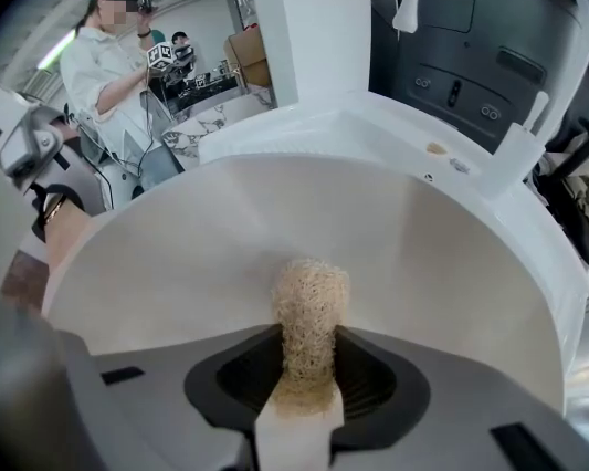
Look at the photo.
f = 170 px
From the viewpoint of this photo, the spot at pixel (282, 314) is 10 cm away.
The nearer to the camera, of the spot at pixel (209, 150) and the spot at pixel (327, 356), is the spot at pixel (327, 356).
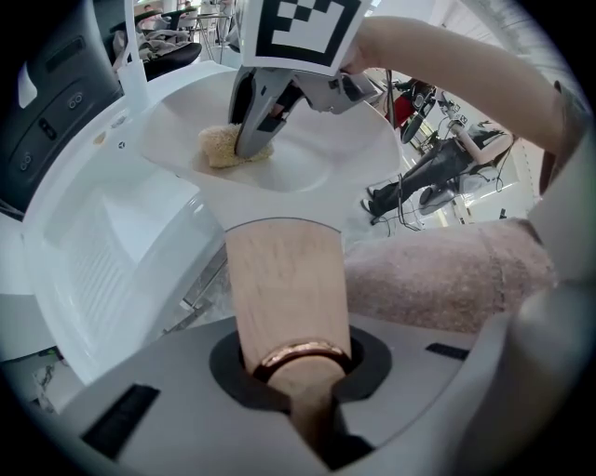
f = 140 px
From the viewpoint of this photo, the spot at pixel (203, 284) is 76 cm away.
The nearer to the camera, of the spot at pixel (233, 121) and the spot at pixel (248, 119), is the spot at pixel (248, 119).
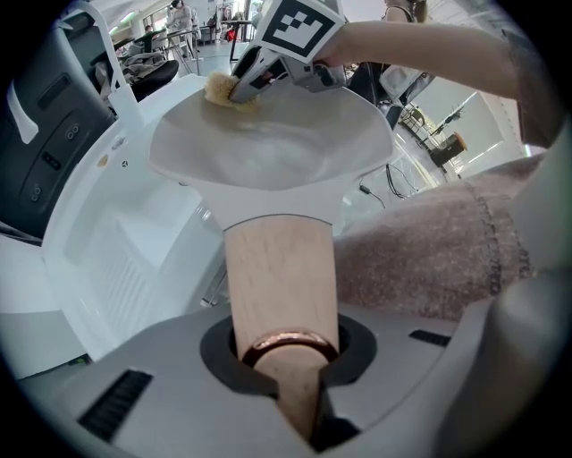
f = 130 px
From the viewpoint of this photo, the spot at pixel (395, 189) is 152 cm away.
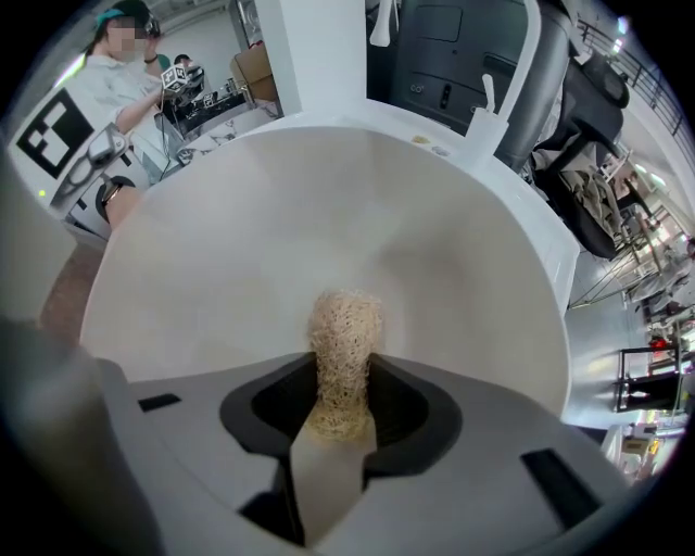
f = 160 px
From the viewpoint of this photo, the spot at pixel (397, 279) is 16 cm away.
